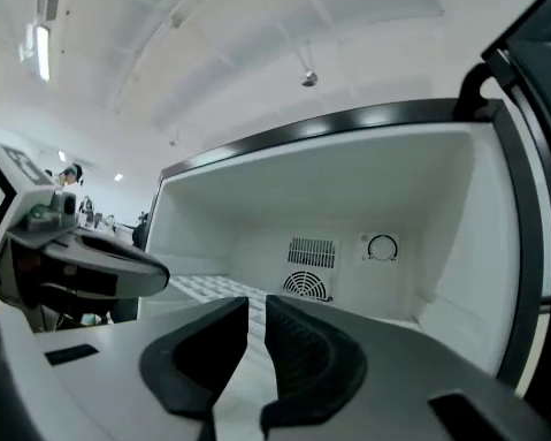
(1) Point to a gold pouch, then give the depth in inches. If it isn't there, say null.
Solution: null
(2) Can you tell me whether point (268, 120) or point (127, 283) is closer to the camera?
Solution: Point (127, 283).
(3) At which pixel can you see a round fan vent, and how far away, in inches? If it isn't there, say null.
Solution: (310, 284), 11.7in
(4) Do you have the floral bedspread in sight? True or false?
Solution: False.
